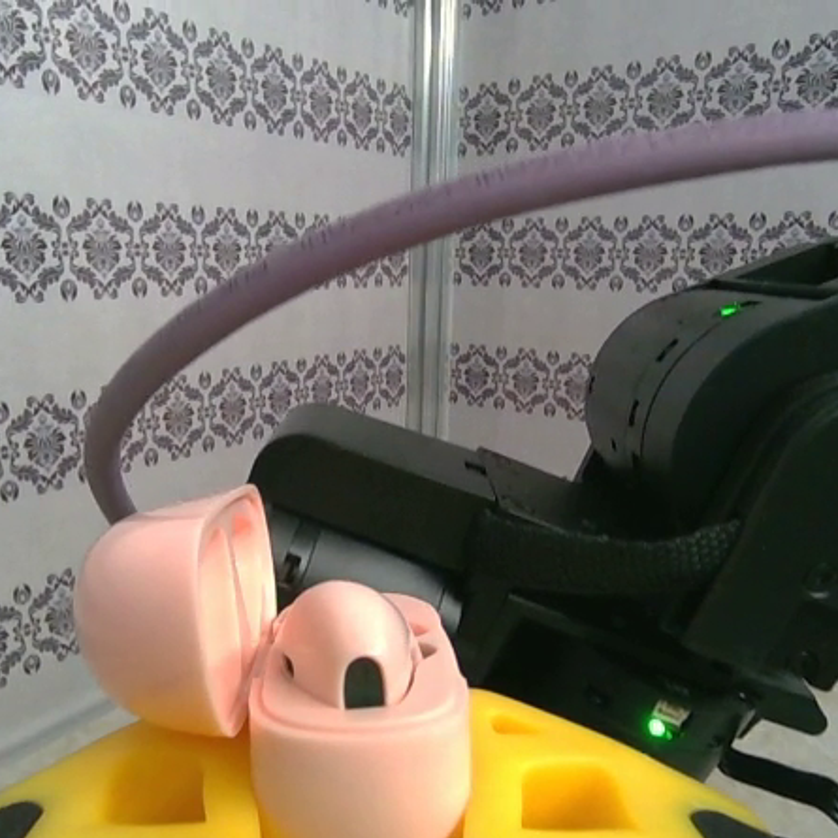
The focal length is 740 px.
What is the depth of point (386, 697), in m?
0.063
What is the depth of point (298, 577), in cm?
15.3
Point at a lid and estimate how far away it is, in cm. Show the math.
Pixel: (176, 611)
Opposite edges: (163, 509), (192, 733)
Size in the image = √((192 - 163)² + (733 - 509)²) = 226 px
Actual size ≈ 2.1 cm
Distance from the camera = focal length · actual size / size in the image = 740 · 2.1 / 226 = 6.9 cm
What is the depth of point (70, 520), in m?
0.551
